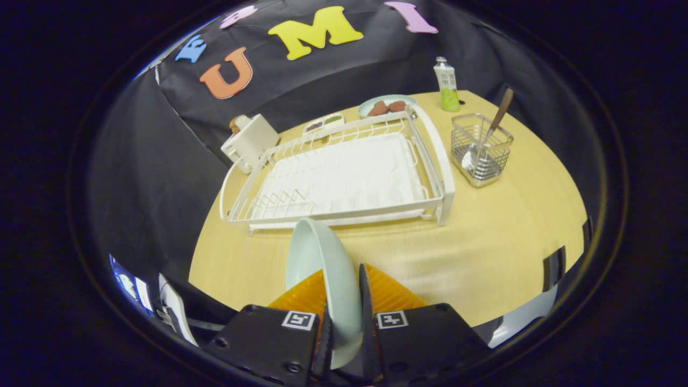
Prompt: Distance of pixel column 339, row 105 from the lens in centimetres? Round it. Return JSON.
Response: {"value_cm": 70}

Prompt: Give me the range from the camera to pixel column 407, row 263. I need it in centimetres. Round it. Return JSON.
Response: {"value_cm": 21}

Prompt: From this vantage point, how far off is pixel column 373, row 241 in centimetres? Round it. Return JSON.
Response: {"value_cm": 25}

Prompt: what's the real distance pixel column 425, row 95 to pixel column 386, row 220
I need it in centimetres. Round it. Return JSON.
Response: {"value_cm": 67}

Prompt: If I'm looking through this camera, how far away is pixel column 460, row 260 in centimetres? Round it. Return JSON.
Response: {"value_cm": 18}

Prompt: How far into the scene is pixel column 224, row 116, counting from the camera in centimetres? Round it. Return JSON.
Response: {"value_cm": 64}

